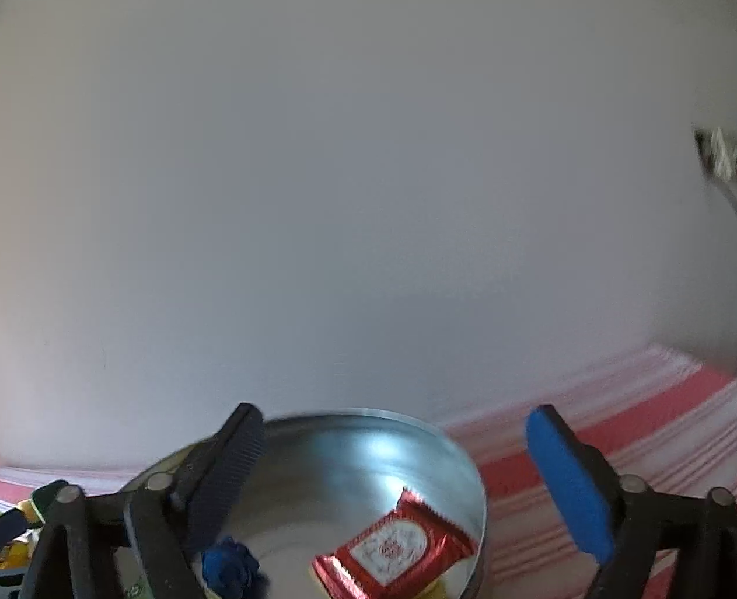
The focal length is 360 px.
how far away is the spot at pixel column 553, row 58 from the spot at pixel column 563, row 134
Use cm. Roughly is fine. Just the number.
=> 11
how far away is the spot at pixel column 264, row 526 from the spot at pixel column 163, row 285
Use cm. Roughly is fine. Just the number.
=> 28
how far away is the spot at pixel column 498, row 155 from the spot at pixel column 398, row 404
Use cm. Roughly is fine. Just the number.
=> 31
Is the spot at pixel column 85, row 340 more distant from the camera than 20cm?
=> yes
How far back from the lens is the spot at pixel column 498, row 155? Use cm. Roughly is fine. Just the number.
=> 36
Please tell me the depth of the spot at pixel column 398, row 404 as seen from the camera. Use cm. Roughly is fine. Just the number.
=> 41
